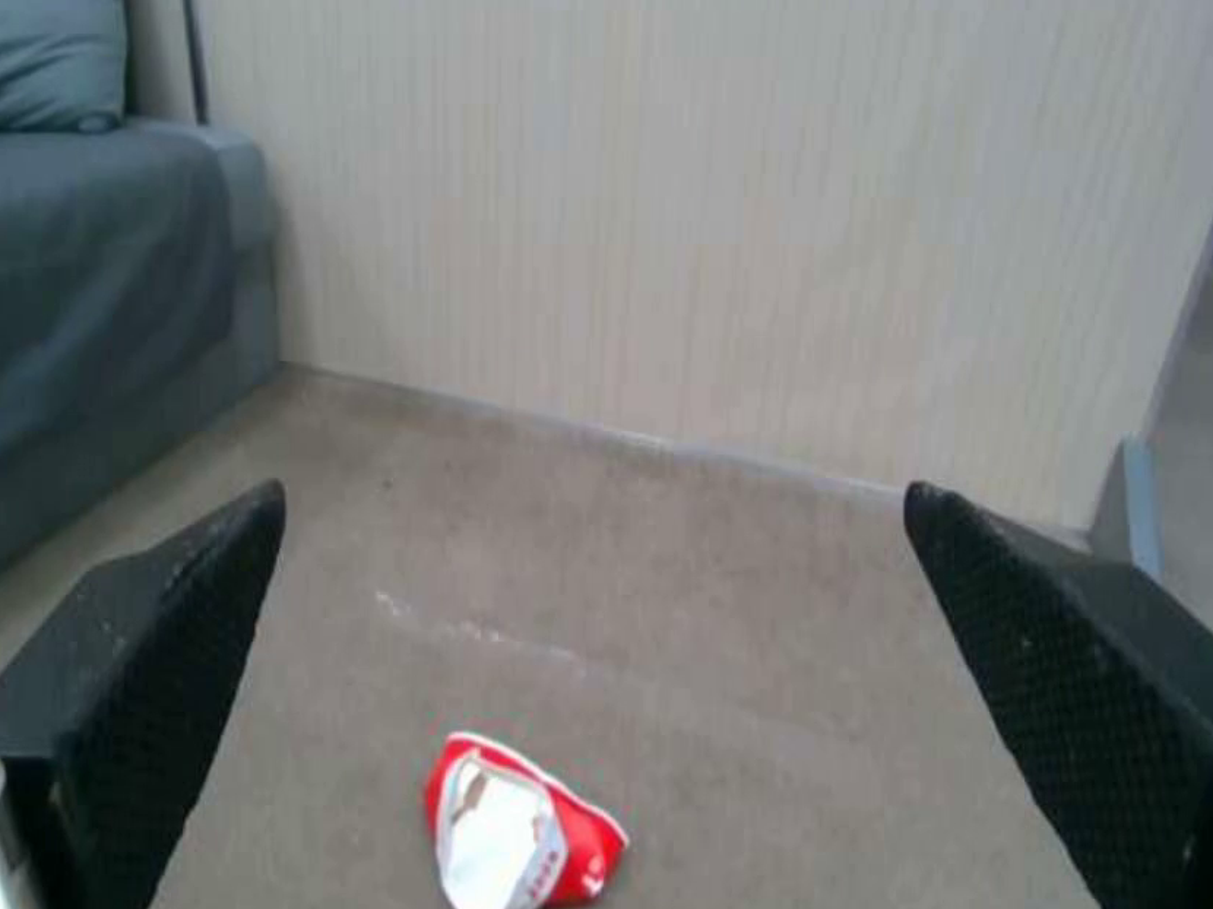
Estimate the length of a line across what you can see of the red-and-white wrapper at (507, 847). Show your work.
Actual span ≈ 14.5 cm
Edge pixels: (424, 792), (588, 901)
Apparent span = √((588 − 424)² + (901 − 792)²) = 197 px
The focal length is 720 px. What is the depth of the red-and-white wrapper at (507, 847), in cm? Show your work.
Depth = focal length × actual span / apparent span = 720 × 14.5 / 197 = 53.0 cm
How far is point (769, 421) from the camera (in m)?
1.04
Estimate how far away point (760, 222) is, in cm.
94.5
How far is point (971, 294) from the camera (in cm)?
90.1
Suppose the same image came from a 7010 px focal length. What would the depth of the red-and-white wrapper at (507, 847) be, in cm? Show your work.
Depth = focal length × actual span / apparent span = 7010 × 14.5 / 197 = 516.0 cm
